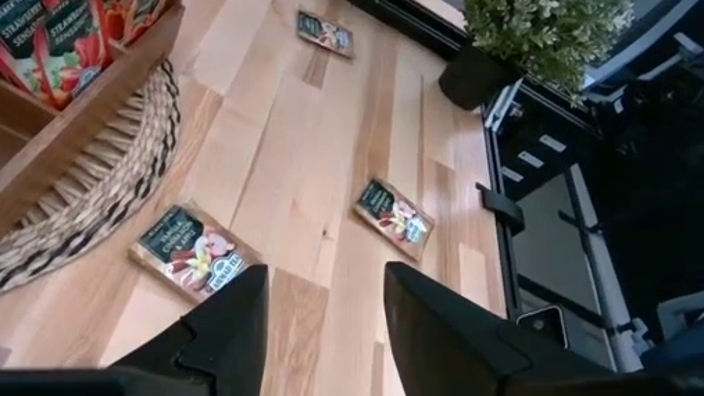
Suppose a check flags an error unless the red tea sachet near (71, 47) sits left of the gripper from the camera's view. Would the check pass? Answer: yes
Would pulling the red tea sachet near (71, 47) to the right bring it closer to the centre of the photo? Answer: yes
